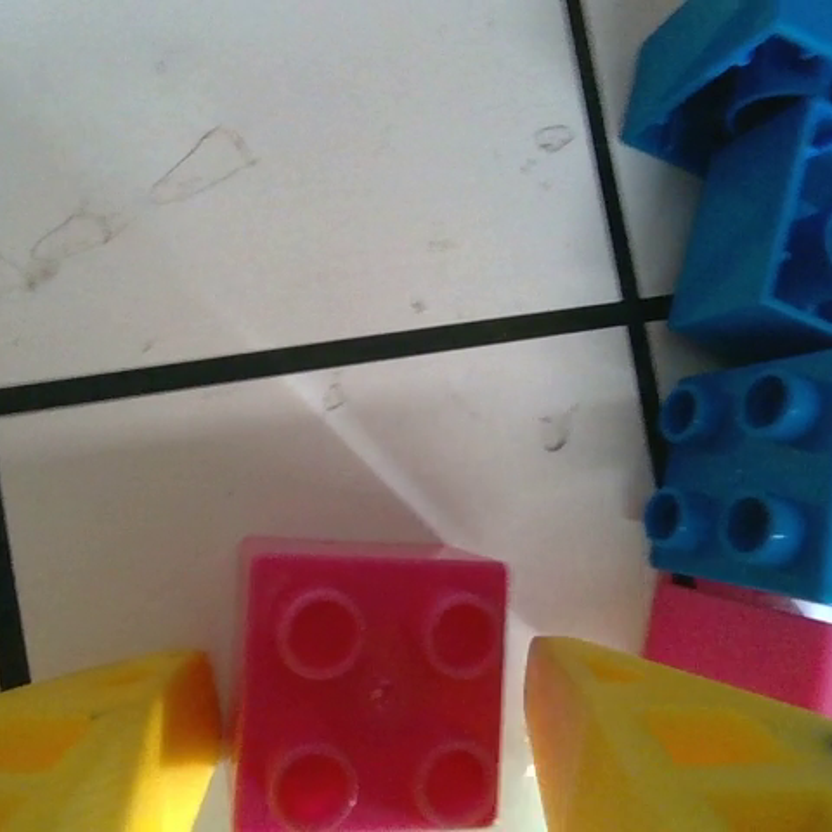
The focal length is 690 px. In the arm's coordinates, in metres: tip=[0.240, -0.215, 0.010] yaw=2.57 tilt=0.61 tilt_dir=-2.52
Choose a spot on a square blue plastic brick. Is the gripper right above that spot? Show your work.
Square blue plastic brick: pixel (782, 498)
Spot straight below the gripper: (360, 669)
Offset right in the picture ≈ 0.049 m
Offset up in the picture ≈ 0.023 m
Picture right, in the arm's axes = (cos(yaw), sin(yaw)) = (cos(2.57), sin(2.57)) = (-0.841, 0.541)
Picture up, in the arm's axes = (-sin(yaw), cos(yaw)) = (-0.541, -0.841)
Move = offset right × picture right + offset up × picture up = 0.049 × (-0.841, 0.541) + 0.023 × (-0.541, -0.841) = (-0.054, 0.007) m
Goal = tip + move = (0.240, -0.215) + (-0.054, 0.007) = (0.186, -0.208) m
Length of the move = √((-0.054)² + 0.007²) = 0.054 m
Lined up (within 0.02 m)? 0.054 ≥ 0.02, so no
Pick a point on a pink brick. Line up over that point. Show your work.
Pink brick: pixel (366, 727)
Spot straight below the gripper: (360, 669)
Offset right in the picture ≈ -0.002 m
Offset up in the picture ≈ -0.004 m
Picture right, in the arm's axes = (cos(yaw), sin(yaw)) = (cos(2.57), sin(2.57)) = (-0.841, 0.541)
Picture up, in the arm's axes = (-sin(yaw), cos(yaw)) = (-0.541, -0.841)
Move = offset right × picture right + offset up × picture up = -0.002 × (-0.841, 0.541) + (-0.004) × (-0.541, -0.841) = (0.004, 0.002) m
Goal = tip + move = (0.240, -0.215) + (0.004, 0.002) = (0.244, -0.213) m
Length of the move = √(0.004² + 0.002²) = 0.004 m
Lined up before the move (within 0.02 m)? 0.004 < 0.02, so yes
